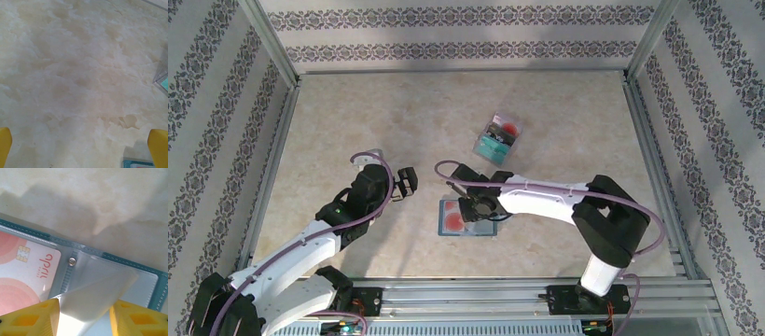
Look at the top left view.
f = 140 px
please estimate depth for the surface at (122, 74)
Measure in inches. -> about 12 in
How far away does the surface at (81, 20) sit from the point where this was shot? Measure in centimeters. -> about 33 cm
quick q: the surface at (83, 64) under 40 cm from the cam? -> yes
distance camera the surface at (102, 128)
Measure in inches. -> about 9 in
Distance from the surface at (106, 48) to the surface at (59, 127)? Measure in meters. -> about 0.20 m
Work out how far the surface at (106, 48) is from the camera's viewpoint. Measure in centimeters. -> about 32 cm
